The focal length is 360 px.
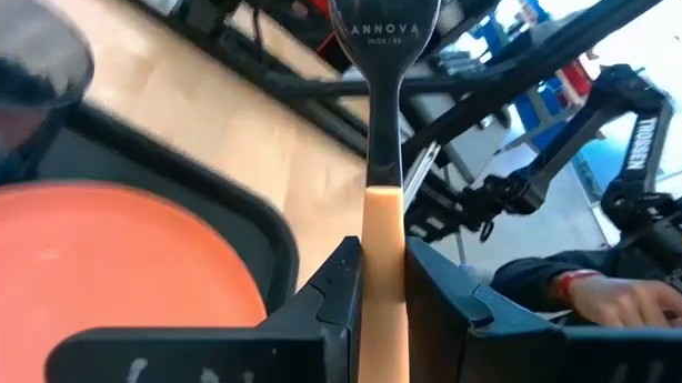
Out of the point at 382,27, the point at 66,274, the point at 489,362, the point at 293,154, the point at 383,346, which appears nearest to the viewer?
the point at 489,362

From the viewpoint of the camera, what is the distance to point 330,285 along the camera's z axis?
73mm

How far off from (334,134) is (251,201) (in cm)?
20.1

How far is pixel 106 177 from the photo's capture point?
0.947ft

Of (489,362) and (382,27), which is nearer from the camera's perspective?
(489,362)

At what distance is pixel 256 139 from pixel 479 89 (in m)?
0.321

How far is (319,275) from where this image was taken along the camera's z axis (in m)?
0.078

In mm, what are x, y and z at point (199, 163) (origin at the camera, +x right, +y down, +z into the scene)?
(-131, -26, 334)

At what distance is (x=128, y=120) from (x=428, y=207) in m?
0.474

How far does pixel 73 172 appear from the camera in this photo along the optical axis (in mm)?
274

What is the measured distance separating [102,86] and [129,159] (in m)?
0.075

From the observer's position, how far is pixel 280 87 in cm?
46.4

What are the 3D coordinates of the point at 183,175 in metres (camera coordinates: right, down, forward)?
(-0.142, -0.014, 0.326)

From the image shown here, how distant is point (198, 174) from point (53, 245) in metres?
0.122

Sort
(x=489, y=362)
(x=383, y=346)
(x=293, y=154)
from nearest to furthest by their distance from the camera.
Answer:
(x=489, y=362)
(x=383, y=346)
(x=293, y=154)

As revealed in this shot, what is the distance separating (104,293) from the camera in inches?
9.75

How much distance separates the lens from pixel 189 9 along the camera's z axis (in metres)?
0.410

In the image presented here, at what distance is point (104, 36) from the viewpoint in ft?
1.127

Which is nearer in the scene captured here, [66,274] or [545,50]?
[66,274]

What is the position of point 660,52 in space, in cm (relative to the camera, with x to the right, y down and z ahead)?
(232.5, -101.1, 257.0)

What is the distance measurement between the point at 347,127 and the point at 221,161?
21.3 cm

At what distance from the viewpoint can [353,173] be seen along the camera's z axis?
1.707ft
